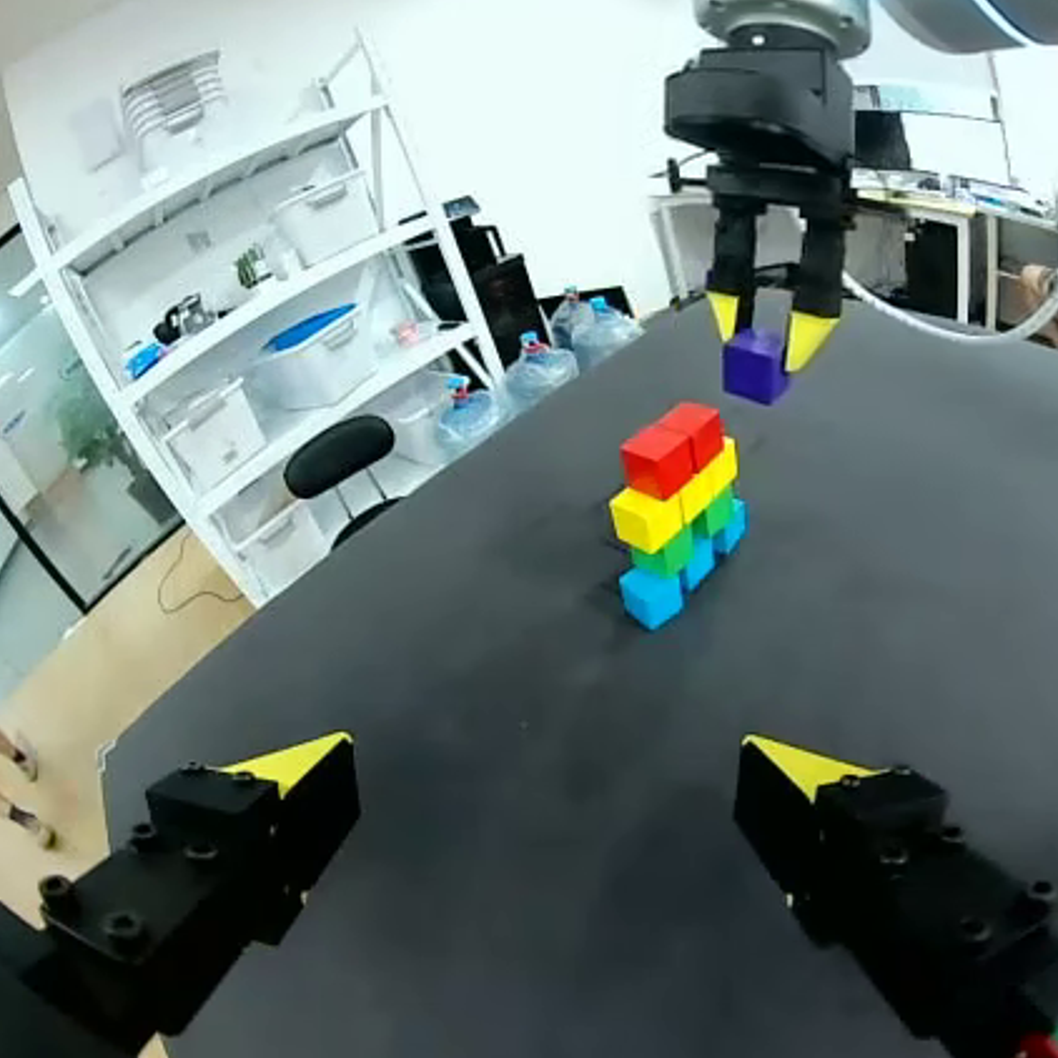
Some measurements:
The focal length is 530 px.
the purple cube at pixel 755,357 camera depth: 24.8 centimeters
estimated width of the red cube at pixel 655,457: 4.3 centimeters
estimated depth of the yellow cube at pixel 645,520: 30.4 centimeters
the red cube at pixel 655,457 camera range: 29.1 centimeters
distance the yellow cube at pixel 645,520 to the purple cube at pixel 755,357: 11.3 centimeters
